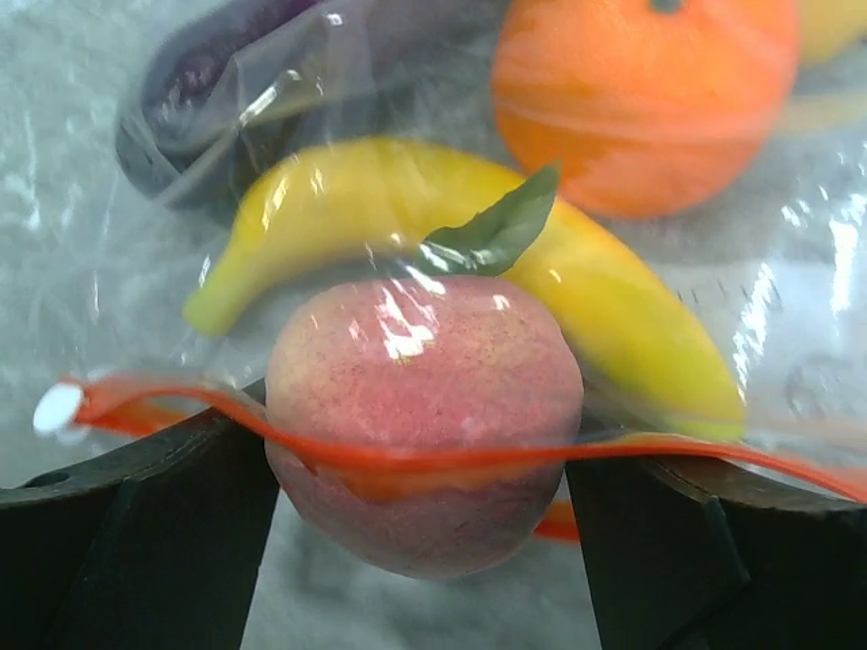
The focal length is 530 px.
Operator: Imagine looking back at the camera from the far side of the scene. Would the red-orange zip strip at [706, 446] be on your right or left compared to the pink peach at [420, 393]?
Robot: left
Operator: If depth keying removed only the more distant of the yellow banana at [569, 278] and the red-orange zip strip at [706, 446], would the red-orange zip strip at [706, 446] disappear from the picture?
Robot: no
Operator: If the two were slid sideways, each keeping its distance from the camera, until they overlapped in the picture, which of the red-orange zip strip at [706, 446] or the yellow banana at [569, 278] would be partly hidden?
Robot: the yellow banana
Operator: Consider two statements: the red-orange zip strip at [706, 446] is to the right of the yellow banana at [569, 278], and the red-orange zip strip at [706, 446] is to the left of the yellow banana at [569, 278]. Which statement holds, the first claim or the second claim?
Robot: the first claim
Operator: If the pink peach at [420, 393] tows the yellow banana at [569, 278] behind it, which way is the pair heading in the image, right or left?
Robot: left
